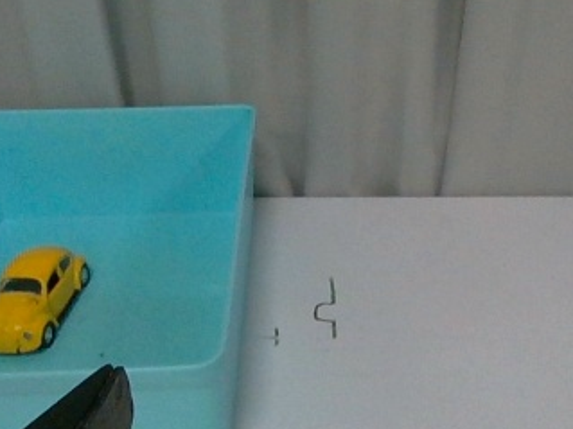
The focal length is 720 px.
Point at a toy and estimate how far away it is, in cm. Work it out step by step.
Pixel: (44, 280)
Endpoints: (1, 352), (62, 250)
Size in pixels = sqrt((62 - 1)**2 + (352 - 250)**2) = 119 px
Actual size ~ 7.8 cm
Depth = focal length * actual size / size in pixels = 720 * 7.8 / 119 = 47.2 cm
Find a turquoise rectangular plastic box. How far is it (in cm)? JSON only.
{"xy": [167, 228], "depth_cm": 61.2}
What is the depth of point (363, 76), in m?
0.573
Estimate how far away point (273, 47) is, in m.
0.565
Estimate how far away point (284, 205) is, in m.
0.660
